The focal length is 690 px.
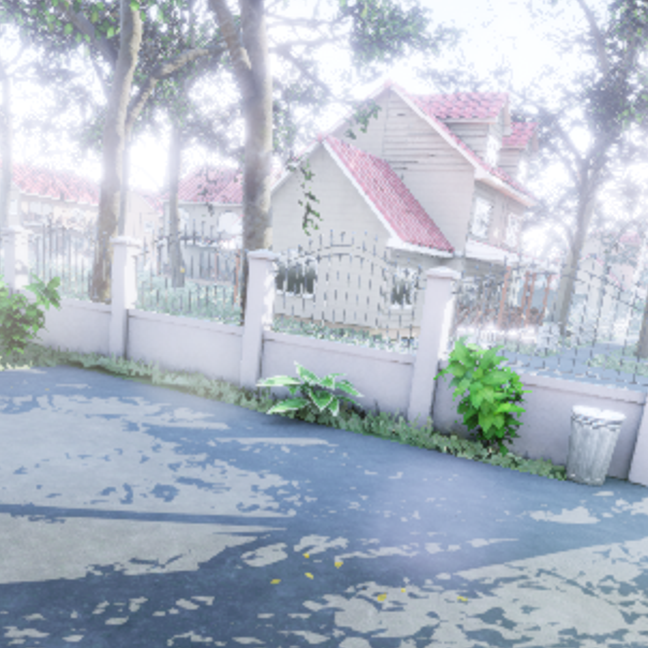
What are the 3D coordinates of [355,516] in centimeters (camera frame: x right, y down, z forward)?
(31, 198, 680)

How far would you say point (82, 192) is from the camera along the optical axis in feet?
259

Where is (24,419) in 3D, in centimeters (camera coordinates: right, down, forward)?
(-409, 133, 913)

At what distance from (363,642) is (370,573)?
111cm

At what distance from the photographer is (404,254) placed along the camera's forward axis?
25032 mm

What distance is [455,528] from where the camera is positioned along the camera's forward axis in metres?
6.76

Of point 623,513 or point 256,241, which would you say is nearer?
point 623,513

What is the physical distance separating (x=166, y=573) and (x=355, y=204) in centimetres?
2058

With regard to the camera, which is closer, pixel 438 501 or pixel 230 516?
pixel 230 516

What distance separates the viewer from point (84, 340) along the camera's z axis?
14561mm

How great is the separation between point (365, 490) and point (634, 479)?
4.11 meters

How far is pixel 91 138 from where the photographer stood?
20549 mm

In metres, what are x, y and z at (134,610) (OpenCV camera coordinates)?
(-1.31, 1.98, 4.42)

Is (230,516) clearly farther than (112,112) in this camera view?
No

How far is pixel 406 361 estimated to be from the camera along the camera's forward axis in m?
11.0

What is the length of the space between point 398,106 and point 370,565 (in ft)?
85.1

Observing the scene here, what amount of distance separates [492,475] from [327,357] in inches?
150

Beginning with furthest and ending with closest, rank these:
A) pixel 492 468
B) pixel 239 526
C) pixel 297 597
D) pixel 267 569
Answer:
pixel 492 468 > pixel 239 526 > pixel 267 569 > pixel 297 597

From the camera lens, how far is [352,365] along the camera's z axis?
11.5 m

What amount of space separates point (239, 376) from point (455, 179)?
59.0ft

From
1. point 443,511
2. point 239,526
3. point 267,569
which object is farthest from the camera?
point 443,511

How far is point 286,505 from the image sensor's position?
22.6ft

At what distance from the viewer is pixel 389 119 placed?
2943 cm
